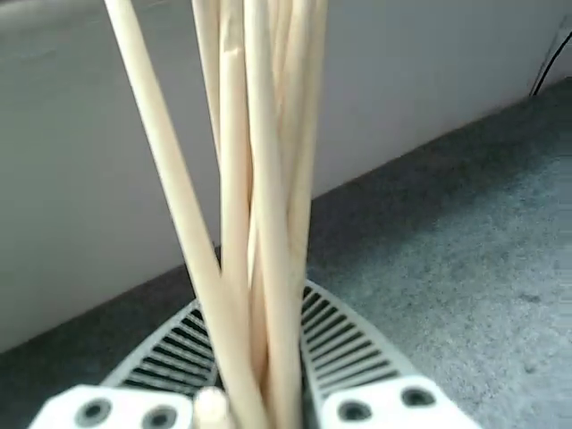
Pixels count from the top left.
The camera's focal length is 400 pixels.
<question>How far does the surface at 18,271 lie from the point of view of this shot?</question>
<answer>13in</answer>
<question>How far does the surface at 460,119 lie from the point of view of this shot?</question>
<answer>21in</answer>
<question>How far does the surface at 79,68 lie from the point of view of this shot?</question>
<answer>11in</answer>
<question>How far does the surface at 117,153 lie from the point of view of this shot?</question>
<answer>13in</answer>
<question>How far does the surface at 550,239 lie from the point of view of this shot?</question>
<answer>16in</answer>
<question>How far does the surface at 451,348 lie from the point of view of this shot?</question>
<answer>13in</answer>
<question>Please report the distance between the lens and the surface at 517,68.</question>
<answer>21in</answer>
